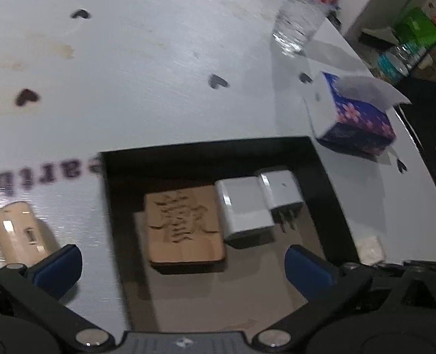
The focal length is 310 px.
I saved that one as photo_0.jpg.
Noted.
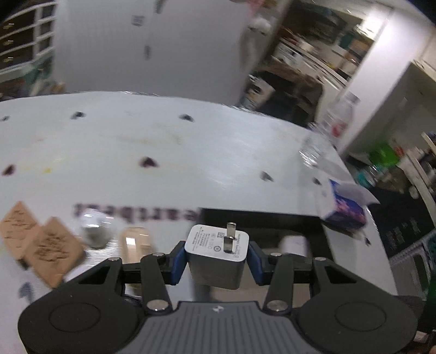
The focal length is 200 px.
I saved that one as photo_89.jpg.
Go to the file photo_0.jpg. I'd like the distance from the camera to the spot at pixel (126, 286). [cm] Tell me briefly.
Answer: The z-distance from the camera to the spot at pixel (126, 286) is 24 cm.
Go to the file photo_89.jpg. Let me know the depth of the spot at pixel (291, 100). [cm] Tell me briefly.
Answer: In camera coordinates, the spot at pixel (291, 100) has a depth of 105 cm.
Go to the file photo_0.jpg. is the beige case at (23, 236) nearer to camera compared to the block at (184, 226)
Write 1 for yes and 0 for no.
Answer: 1
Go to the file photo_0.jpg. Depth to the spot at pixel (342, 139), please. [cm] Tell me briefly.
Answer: The estimated depth of the spot at pixel (342, 139) from the camera is 39 cm.
